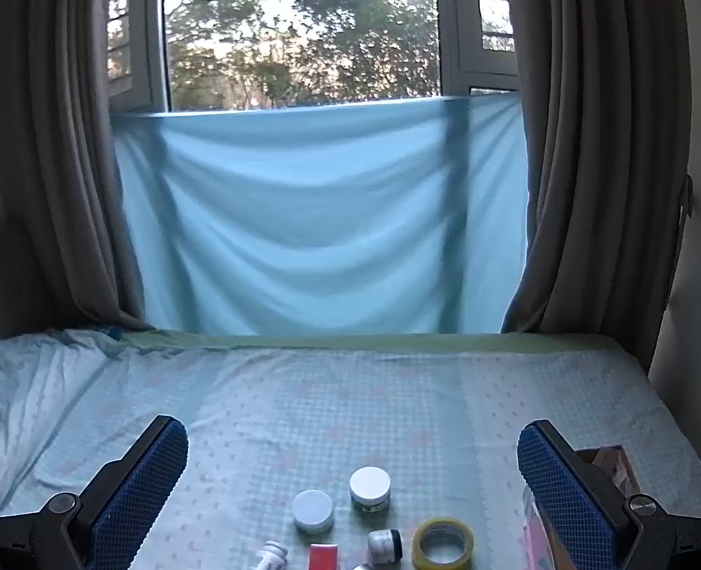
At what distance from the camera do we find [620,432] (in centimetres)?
64.5

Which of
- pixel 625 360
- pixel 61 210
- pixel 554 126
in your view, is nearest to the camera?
pixel 554 126

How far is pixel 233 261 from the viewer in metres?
1.238

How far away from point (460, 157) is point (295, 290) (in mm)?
652

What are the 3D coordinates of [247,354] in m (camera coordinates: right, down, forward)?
(-0.270, 0.179, 1.000)

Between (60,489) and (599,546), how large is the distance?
3.045 ft

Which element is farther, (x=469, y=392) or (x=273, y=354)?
(x=273, y=354)

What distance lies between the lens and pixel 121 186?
1.089 meters

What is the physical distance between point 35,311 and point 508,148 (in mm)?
1639

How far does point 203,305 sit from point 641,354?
144.7 centimetres

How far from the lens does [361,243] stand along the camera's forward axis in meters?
1.177

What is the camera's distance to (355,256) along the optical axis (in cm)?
119.5

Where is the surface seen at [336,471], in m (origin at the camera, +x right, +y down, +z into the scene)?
(-0.027, 0.341, 0.666)

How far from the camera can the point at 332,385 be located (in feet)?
2.890

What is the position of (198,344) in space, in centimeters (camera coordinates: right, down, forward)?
(-43.5, 16.6, 106.1)

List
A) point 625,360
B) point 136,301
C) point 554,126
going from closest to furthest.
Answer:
1. point 554,126
2. point 625,360
3. point 136,301

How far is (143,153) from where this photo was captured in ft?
3.616

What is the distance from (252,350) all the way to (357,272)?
15.94 inches

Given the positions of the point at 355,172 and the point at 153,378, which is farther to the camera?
the point at 355,172

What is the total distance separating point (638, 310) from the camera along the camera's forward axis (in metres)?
0.932

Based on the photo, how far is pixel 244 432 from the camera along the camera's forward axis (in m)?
0.762

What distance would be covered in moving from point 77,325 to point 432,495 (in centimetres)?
121.6
